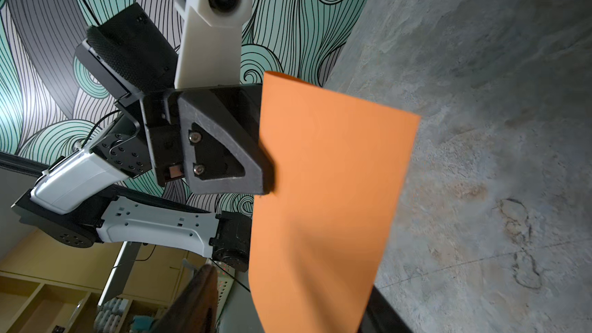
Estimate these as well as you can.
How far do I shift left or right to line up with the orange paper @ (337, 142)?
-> Right: 18 millimeters.
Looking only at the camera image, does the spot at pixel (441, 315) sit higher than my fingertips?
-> No.
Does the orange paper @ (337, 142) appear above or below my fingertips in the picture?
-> Above.
